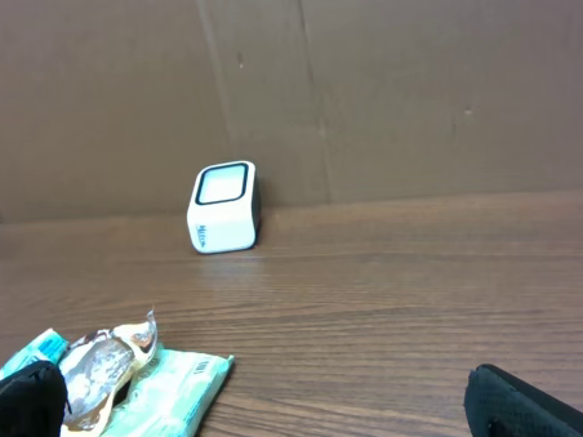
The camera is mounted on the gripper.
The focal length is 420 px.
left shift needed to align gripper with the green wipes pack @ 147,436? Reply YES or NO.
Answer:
YES
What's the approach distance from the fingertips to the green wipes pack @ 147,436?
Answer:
It's 12 cm.
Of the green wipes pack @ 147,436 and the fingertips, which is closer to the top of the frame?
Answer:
The fingertips are nearer the top of the frame than the green wipes pack @ 147,436.
